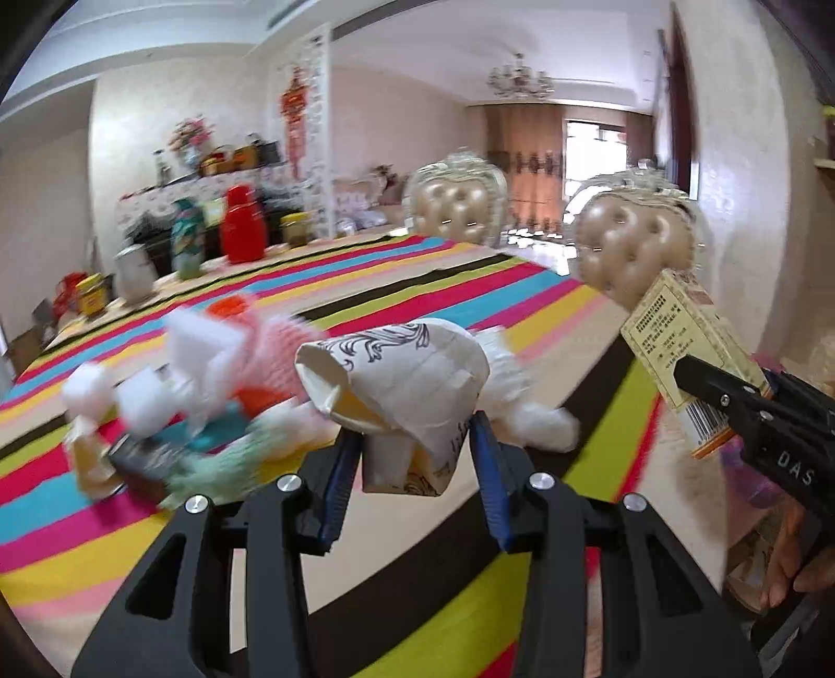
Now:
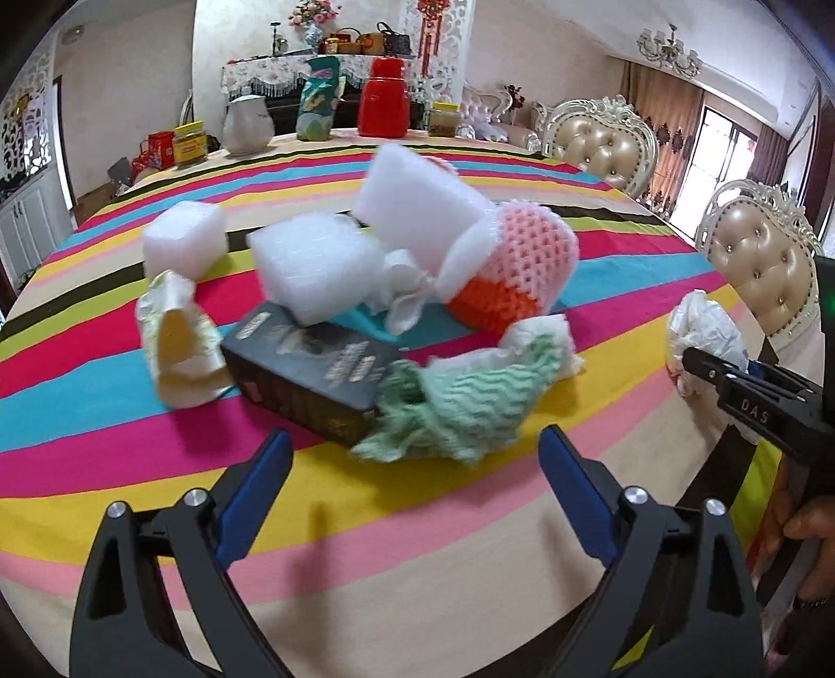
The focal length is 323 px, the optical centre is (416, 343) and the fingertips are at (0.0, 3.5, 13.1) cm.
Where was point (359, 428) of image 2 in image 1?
[163, 493]
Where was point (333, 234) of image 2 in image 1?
[150, 382]
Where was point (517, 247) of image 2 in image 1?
[271, 356]
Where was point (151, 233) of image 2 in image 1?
[66, 390]
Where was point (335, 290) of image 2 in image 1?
[150, 417]
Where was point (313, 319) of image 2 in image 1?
[144, 435]
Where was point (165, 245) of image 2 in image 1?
[76, 399]
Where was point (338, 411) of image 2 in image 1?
[154, 486]
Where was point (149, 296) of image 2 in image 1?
[68, 435]
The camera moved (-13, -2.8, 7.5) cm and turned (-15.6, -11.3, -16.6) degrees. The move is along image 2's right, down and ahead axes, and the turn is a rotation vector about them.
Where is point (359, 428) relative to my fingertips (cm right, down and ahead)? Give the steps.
Match in image 1: (163, 493)
Lens distortion: too large to triangulate
Depth by eye ≈ 12.5 cm
Right of the camera = (x - centre x) × depth / focal length = (359 - 416) × 12.5 / 323 = -2.2 cm
Down from the camera = (y - centre y) × depth / focal length = (428 - 343) × 12.5 / 323 = 3.3 cm
From the fingertips = (right, down, depth) - fingertips = (-2.2, 3.3, 12.5) - (0.0, 3.5, 13.1) = (-2.2, -0.2, -0.6) cm
Is that point where the fingertips would close? maybe
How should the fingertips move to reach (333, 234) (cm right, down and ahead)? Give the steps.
Match in image 1: (150, 382)
Lens distortion: too large to triangulate
Depth by eye ≈ 15.9 cm
Right of the camera ≈ -4.4 cm
Down from the camera ≈ -5.7 cm
From the fingertips = (right, down, depth) - fingertips = (-4.4, -5.7, 15.9) - (0.0, 3.5, 13.1) = (-4.4, -9.2, 2.8) cm
Is that point where the fingertips would close? no
